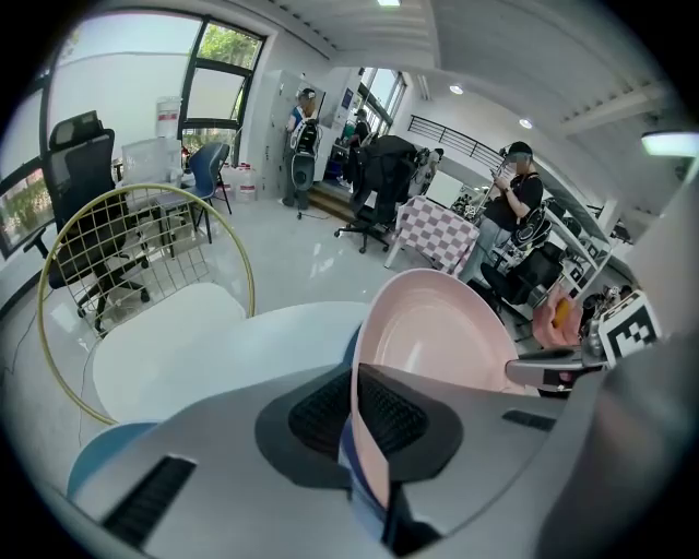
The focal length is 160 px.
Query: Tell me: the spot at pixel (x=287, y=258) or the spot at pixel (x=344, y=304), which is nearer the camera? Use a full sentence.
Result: Comparing how far the spot at pixel (x=287, y=258) and the spot at pixel (x=344, y=304) are from the camera, the nearer is the spot at pixel (x=344, y=304).
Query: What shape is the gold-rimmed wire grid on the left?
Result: Round
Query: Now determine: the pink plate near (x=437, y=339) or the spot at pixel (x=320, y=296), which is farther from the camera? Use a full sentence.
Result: Seen from the camera, of the pink plate near (x=437, y=339) and the spot at pixel (x=320, y=296) the further one is the spot at pixel (x=320, y=296).
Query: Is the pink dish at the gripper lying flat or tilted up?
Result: Tilted up
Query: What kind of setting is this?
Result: It is an indoor workspace with office chairs, large windows and a shiny pale floor.
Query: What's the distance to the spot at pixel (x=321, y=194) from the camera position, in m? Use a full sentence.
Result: The depth of the spot at pixel (x=321, y=194) is 2.47 m.
